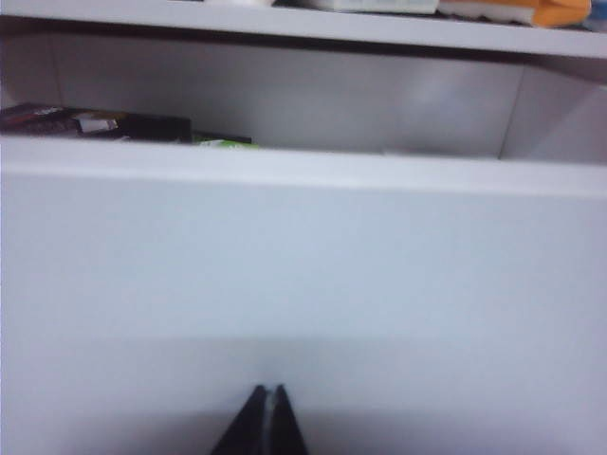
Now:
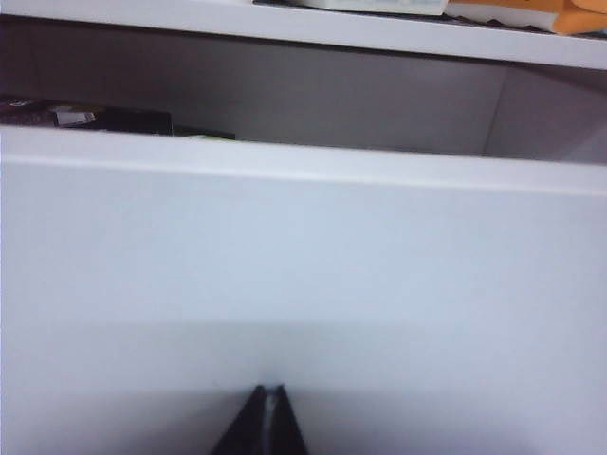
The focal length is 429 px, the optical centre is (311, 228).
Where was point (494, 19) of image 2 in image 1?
[483, 15]
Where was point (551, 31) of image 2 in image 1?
[532, 25]
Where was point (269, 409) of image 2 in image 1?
on the gripper
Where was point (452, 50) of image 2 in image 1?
[437, 42]
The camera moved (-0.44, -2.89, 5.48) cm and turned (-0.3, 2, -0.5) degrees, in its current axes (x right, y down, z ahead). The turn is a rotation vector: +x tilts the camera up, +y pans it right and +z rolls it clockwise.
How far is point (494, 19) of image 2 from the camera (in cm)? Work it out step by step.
Same point in image 1: (483, 15)
Lens distortion: small
Without the rotation = (483, 15) rotated by (0.3, -2, 0.5) degrees = (468, 16)
Disparity in x = 468 - 494 = -26 px
Pixels from centre = 468 - 311 = 157 px
Depth = (focal length · move right - pixels from centre · move ahead) / disparity = (429 · (-0.44) - 157 · 5.48) / (-26) = (-188.76 - 860.36) / (-26) = -1049.12 / (-26) = 40.4 cm
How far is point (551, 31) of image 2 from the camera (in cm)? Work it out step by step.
Same point in image 1: (532, 25)
Lens distortion: small
Without the rotation = (532, 25) rotated by (0.3, -2, 0.5) degrees = (516, 28)
Disparity in x = 516 - 551 = -35 px
Pixels from centre = 516 - 311 = 205 px
Depth = (focal length · move right - pixels from centre · move ahead) / disparity = (429 · (-0.44) - 205 · 5.48) / (-35) = (-188.76 - 1123.4) / (-35) = -1312.16 / (-35) = 37.5 cm
